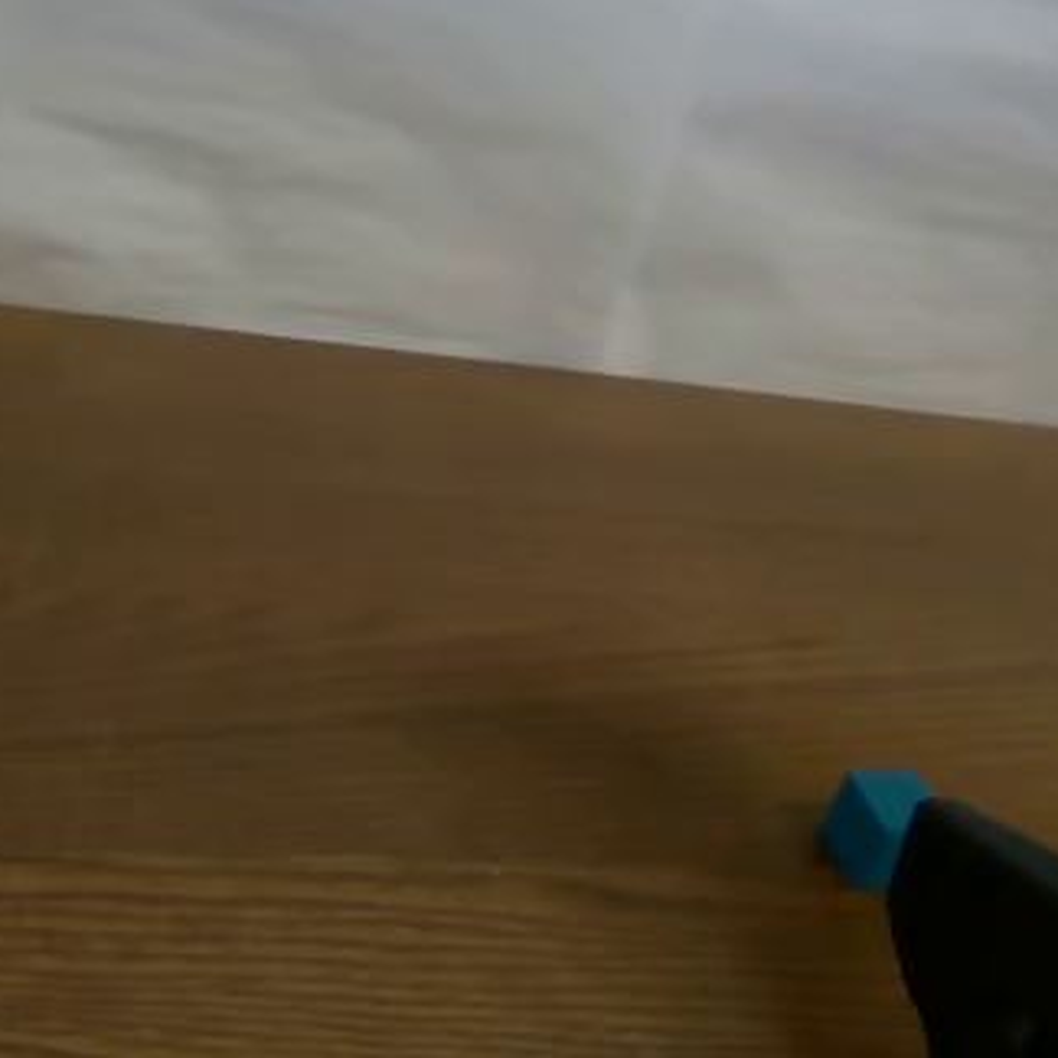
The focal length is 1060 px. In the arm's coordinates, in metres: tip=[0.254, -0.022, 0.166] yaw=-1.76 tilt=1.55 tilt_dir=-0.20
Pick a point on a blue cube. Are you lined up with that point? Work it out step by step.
Blue cube: at (876, 798)
Where the gripper would land if lowered vertically: below the picture
Error right in the picture ≈ 0.183 m
Error up in the picture ≈ 0.195 m
Picture right, in the arm's axes = (cos(yaw), sin(yaw)) = (cos(-1.76), sin(-1.76)) = (-0.188, -0.982)
Picture up, in the arm's axes = (-sin(yaw), cos(yaw)) = (0.982, -0.188)
Move = error right × picture right + error up × picture up = 0.183 × (-0.188, -0.982) + 0.195 × (0.982, -0.188) = (0.157, -0.216) m
New position = tip + move = (0.254, -0.022) + (0.157, -0.216) = (0.411, -0.238) m
Distance to move = √(0.157² + (-0.216)²) = 0.267 m
Lined up (within 0.02 m)? 0.267 ≥ 0.02, so no
